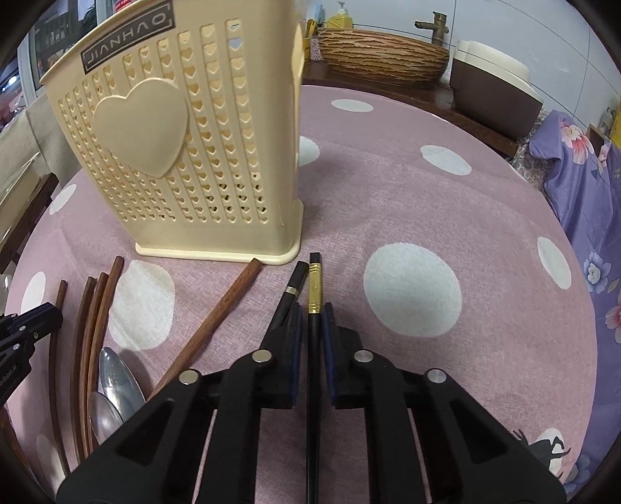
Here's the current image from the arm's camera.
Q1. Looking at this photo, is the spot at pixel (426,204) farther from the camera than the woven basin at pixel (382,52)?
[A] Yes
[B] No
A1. [B]

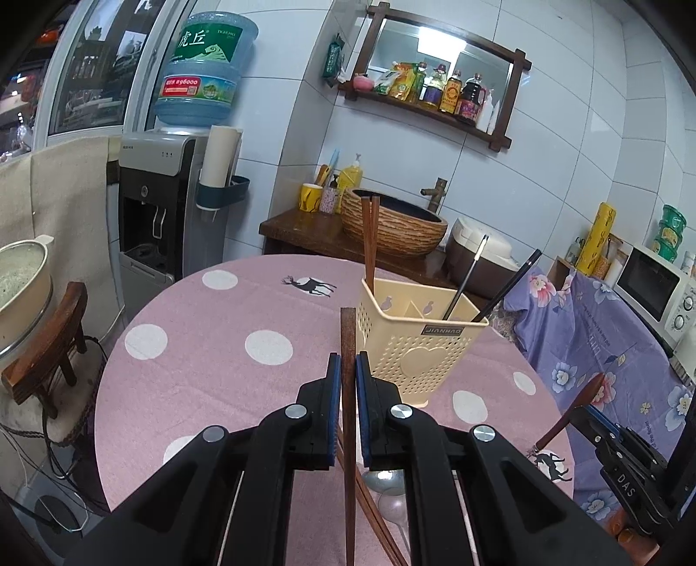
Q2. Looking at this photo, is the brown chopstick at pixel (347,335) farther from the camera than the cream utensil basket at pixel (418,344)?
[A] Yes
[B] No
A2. [B]

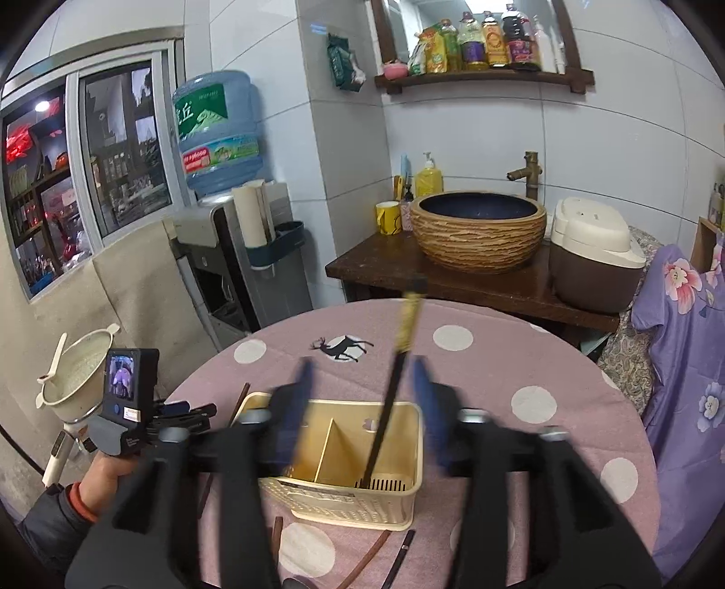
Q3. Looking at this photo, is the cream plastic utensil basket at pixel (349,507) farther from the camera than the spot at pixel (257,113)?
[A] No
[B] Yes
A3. [A]

